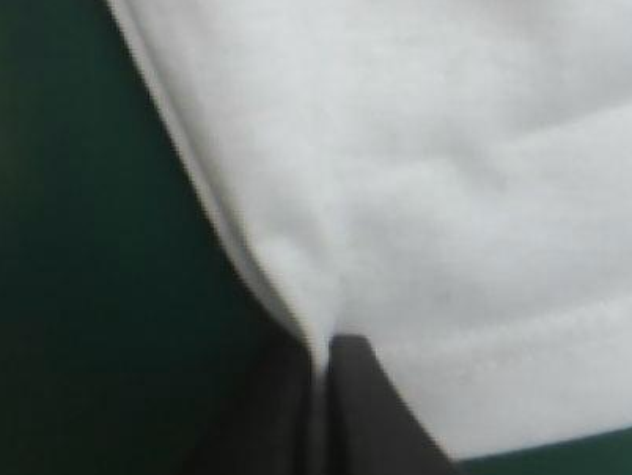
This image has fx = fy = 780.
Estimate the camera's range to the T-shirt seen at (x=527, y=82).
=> Around 0.114 m
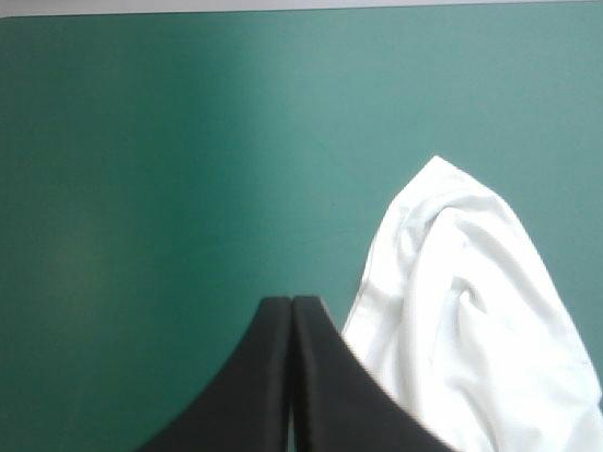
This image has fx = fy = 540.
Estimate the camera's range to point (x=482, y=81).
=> Around 0.574 m
